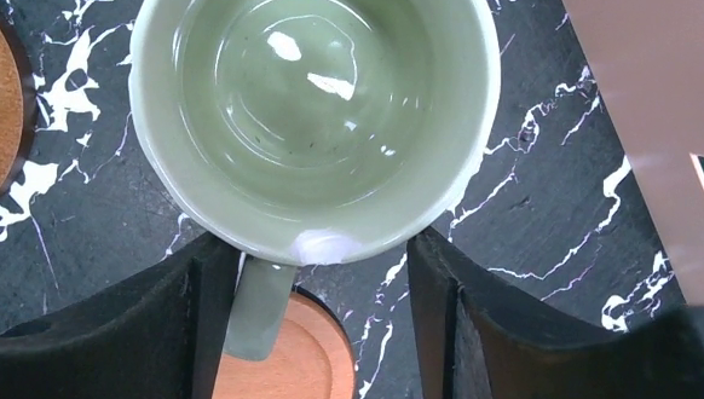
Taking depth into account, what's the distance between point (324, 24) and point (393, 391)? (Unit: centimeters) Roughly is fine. Approx. 18 centimeters
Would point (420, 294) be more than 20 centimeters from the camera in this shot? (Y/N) N
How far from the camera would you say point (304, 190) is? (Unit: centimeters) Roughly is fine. Approx. 13 centimeters
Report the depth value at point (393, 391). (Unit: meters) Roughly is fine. Approx. 0.24 meters
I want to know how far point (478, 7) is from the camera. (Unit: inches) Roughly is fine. Approx. 4 inches
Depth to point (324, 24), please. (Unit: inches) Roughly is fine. Approx. 5 inches
